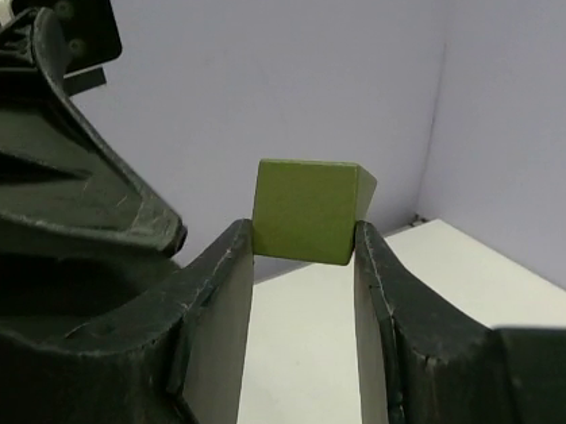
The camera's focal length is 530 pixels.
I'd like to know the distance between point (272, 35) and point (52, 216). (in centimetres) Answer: It comes to 55.5 cm.
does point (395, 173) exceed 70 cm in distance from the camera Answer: Yes.
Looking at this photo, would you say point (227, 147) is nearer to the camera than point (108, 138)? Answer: No.
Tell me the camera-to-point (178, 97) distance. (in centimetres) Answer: 62.3 cm or so.
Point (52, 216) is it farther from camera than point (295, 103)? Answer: No.
